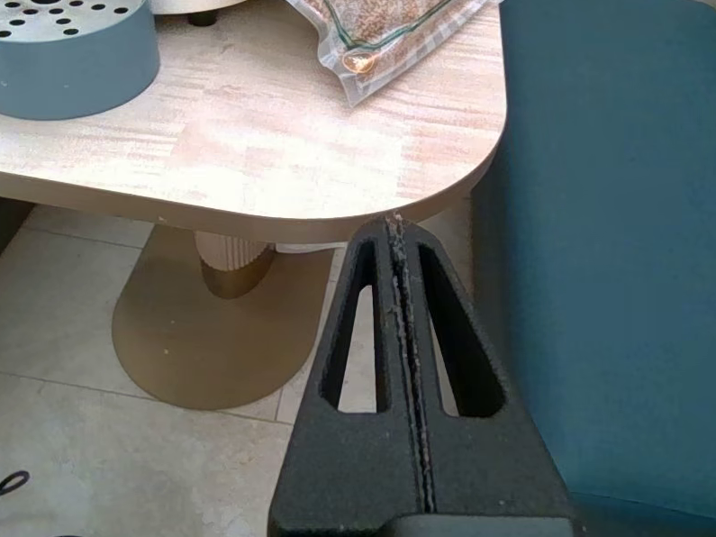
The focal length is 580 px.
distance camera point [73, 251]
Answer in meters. 1.104 m
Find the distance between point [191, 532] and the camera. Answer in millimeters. 819 mm
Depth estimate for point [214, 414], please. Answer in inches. 36.6 in
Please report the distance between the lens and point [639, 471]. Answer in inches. 22.0 in
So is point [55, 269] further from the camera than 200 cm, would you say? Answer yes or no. no
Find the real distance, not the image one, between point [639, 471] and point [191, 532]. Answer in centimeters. 60.3 cm
